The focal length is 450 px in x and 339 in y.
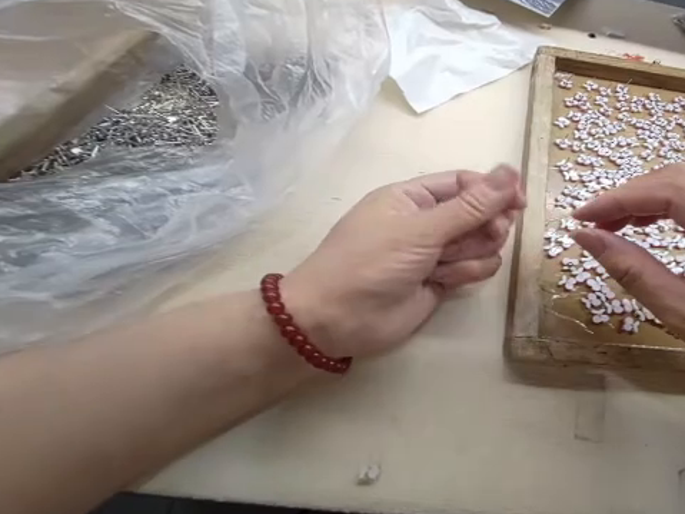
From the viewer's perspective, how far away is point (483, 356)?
0.24 meters

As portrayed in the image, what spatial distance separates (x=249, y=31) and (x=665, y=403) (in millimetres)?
303

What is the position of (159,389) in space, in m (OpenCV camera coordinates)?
(-0.055, 0.055, 0.190)

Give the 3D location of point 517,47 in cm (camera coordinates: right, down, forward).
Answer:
(12.3, -20.4, 28.9)

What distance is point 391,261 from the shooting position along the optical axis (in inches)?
7.05

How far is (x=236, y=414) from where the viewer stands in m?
0.21

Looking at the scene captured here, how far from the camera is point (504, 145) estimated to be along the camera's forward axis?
278 mm

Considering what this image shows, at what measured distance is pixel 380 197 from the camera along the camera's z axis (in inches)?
8.19

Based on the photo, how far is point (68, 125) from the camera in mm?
285

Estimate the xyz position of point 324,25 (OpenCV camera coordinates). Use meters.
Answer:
(-0.010, -0.137, 0.198)

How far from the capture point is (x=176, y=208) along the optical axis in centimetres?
23.5

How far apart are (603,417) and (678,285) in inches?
4.95

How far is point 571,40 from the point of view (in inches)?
11.58

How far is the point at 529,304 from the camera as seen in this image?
0.22 meters

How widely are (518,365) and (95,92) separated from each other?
11.67 inches
